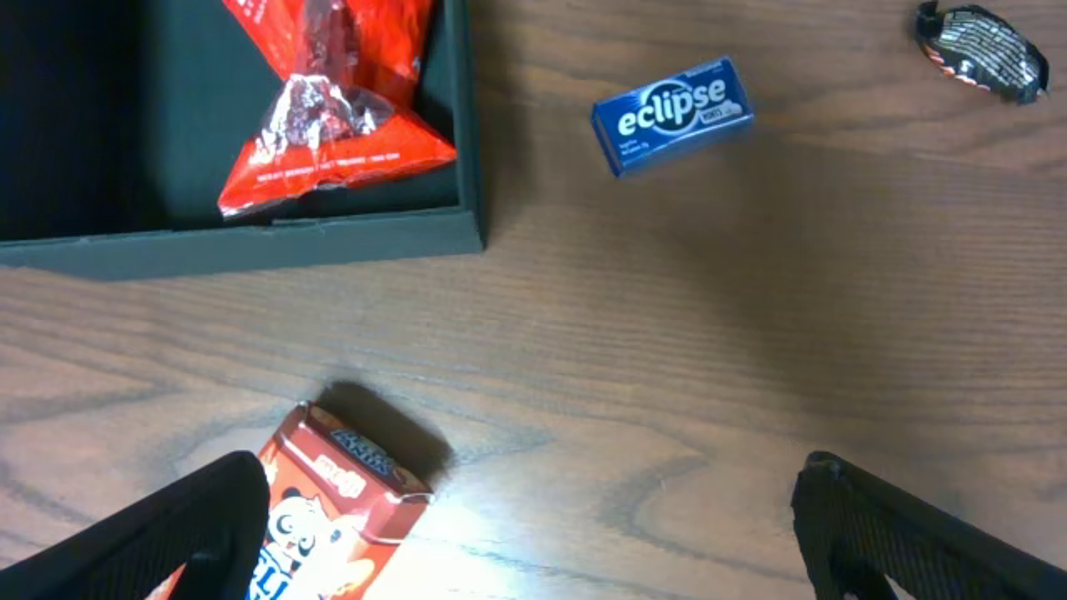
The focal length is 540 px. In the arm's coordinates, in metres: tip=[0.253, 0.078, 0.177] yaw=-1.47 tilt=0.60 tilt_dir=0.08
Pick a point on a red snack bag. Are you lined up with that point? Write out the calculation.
Red snack bag: at (339, 139)
Where the gripper would land if lowered vertically: (522, 426)
Error right in the image ≈ -0.085 m
Error up in the image ≈ 0.128 m
Image right, in the arm's axes = (cos(yaw), sin(yaw)) = (cos(-1.47), sin(-1.47)) = (0.101, -0.995)
Image up, in the arm's axes = (-sin(yaw), cos(yaw)) = (0.995, 0.101)
Move = error right × image right + error up × image up = -0.085 × (0.101, -0.995) + 0.128 × (0.995, 0.101) = (0.119, 0.098) m
Target = tip + move = (0.253, 0.078) + (0.119, 0.098) = (0.372, 0.176) m
Distance to move = √(0.119² + 0.098²) = 0.154 m
Lined up (within 0.02 m)? 0.154 ≥ 0.02, so no
